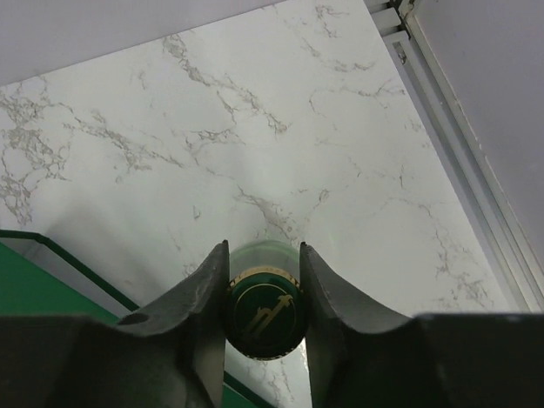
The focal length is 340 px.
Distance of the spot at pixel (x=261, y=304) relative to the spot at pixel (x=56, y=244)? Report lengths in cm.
25.8 cm
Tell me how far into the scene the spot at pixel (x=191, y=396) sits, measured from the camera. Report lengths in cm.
6.8 cm
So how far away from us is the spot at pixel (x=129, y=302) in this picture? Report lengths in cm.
27.6 cm
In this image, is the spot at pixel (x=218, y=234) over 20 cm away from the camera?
yes
